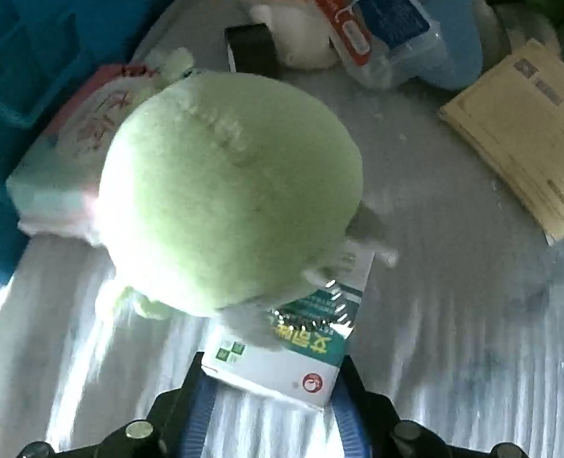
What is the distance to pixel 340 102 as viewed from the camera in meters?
0.199

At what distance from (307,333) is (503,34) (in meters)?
0.257

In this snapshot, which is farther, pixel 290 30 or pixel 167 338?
pixel 290 30

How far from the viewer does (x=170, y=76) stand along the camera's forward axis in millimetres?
148

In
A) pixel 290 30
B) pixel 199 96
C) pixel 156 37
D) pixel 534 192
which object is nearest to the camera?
pixel 199 96

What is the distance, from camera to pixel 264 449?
11.0cm

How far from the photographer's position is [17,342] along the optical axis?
4.88 inches

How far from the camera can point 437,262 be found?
0.149m

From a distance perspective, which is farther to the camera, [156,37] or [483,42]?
[156,37]

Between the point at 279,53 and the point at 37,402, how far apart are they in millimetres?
230

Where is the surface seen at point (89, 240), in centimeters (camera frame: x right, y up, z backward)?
(-8.9, -0.3, -14.7)

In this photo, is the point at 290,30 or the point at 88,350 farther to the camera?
the point at 290,30

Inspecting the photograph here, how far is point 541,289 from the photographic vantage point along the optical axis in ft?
0.466

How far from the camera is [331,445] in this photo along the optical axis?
0.364 ft

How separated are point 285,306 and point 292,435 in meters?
0.055

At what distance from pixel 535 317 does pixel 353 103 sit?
0.154 m

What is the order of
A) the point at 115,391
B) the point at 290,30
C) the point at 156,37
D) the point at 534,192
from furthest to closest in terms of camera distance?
the point at 156,37 > the point at 290,30 > the point at 534,192 > the point at 115,391

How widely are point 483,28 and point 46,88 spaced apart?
0.916ft

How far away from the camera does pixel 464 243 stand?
0.504ft

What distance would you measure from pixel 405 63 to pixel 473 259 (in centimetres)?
11.9

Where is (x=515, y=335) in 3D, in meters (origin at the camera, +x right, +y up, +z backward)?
(0.108, -0.045, -0.131)

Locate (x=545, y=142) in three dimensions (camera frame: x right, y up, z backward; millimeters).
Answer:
(154, 56, -161)

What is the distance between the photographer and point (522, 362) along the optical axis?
125 mm
